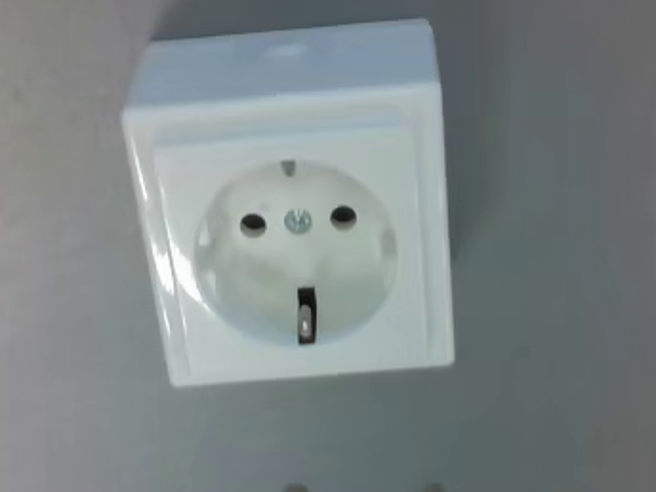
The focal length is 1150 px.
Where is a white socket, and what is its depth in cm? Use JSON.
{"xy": [288, 147], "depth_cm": 21.6}
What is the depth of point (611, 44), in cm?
25.8
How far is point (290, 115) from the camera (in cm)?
21.5
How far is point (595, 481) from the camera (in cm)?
31.2
